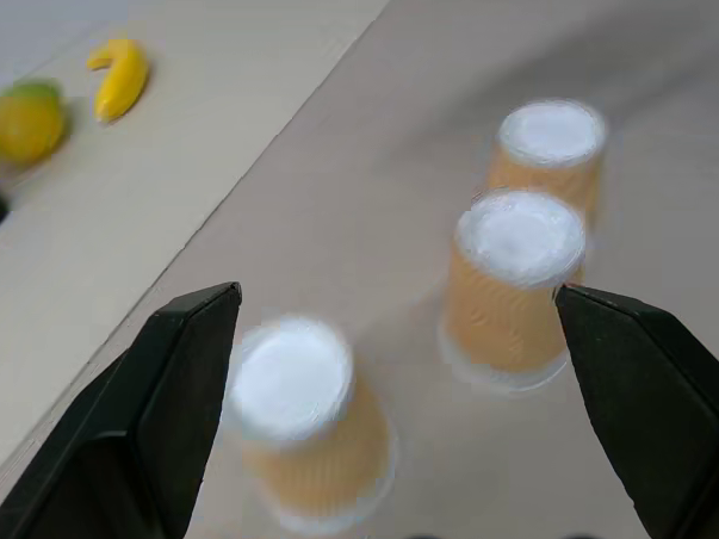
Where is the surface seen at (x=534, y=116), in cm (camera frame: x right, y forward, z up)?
(8.8, 23.5, 7.7)

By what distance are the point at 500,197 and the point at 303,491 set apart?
5.71 inches

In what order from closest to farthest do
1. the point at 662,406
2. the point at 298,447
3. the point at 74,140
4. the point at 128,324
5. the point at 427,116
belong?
the point at 662,406
the point at 298,447
the point at 128,324
the point at 427,116
the point at 74,140

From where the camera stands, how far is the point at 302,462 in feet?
0.53

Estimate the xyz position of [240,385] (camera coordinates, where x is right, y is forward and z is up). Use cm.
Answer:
(-4.2, 16.6, -4.1)

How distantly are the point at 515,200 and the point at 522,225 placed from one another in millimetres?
14

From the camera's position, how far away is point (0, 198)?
40.2 centimetres

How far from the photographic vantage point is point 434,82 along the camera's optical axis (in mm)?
430

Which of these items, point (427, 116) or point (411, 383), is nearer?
point (411, 383)

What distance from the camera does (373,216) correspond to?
1.083 ft

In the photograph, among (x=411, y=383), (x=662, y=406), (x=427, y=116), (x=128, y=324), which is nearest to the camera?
(x=662, y=406)

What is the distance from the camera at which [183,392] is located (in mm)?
71

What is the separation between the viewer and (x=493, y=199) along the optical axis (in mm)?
206

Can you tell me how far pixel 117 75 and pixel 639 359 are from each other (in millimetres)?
548

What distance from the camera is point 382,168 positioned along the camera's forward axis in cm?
36.1

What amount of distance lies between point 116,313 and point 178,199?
0.11 metres

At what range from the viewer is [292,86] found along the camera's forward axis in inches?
18.32

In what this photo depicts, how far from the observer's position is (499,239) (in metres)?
0.19

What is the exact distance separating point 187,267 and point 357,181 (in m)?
0.14

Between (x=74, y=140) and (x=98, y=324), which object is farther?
(x=74, y=140)

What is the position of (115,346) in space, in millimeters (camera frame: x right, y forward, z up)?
(-154, 293, -49)

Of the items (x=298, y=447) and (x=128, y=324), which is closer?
(x=298, y=447)

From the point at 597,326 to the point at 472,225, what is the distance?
117 mm
